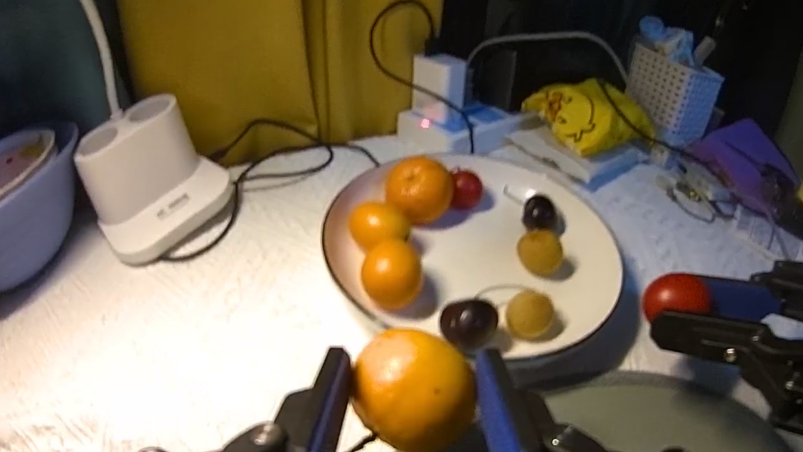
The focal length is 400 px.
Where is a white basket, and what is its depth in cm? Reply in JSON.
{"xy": [673, 93], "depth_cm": 35.6}
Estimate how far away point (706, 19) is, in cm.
62.4
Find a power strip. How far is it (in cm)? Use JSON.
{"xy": [453, 122], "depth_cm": 34.2}
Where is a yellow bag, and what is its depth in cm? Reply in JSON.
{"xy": [595, 116], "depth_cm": 31.4}
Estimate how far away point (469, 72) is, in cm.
35.7
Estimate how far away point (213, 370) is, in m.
0.177
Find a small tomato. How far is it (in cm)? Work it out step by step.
Position in the image: (466, 188)
Endpoints: (467, 210), (468, 170)
Apparent span = √((468 - 467)² + (210 - 170)²) = 40 px
Physical span ≈ 2.9 cm
Depth = focal length · physical span / apparent span = 400 · 2.9 / 40 = 29.0 cm
